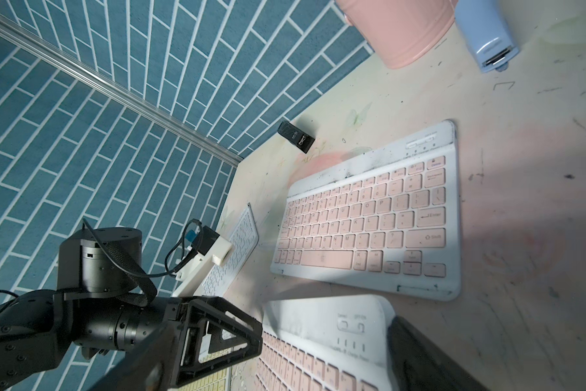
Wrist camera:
Would the hand remain short of the thin white keyboard @ <244, 237> following a 70 cm forward move along its axis? Return a boolean.
=> False
How far laterally do the gripper fingers have to travel to be aligned with the thin white keyboard @ <244, 237>?
=> 7.2 cm to the left
